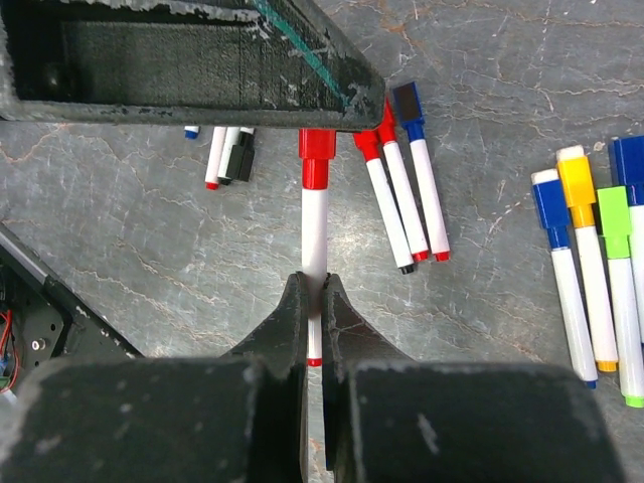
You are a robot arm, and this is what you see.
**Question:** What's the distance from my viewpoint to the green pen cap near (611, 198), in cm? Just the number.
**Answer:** 18.8

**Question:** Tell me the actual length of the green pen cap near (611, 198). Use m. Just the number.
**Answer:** 0.034

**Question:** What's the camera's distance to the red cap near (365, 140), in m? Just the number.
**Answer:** 0.235

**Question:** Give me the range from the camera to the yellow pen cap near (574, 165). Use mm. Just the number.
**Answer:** 195

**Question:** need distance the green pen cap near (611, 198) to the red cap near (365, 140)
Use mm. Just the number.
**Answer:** 129

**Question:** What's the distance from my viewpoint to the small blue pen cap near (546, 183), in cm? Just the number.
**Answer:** 19.9

